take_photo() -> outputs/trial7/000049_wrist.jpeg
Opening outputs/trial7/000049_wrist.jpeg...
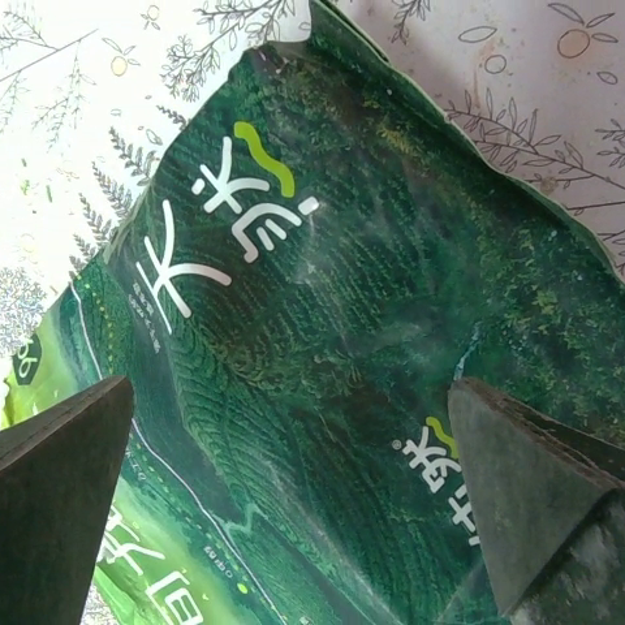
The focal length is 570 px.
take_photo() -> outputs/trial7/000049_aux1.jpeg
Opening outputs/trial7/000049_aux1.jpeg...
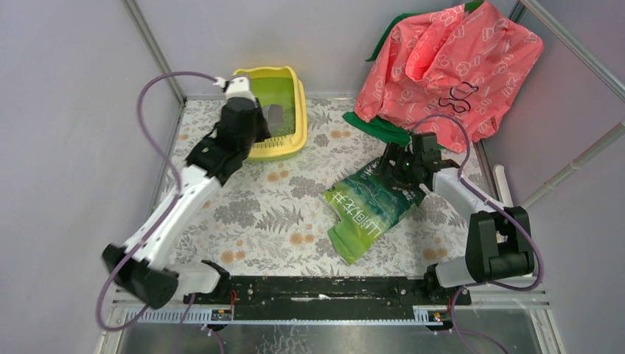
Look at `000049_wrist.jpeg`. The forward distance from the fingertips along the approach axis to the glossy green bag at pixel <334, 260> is 3.7 cm.
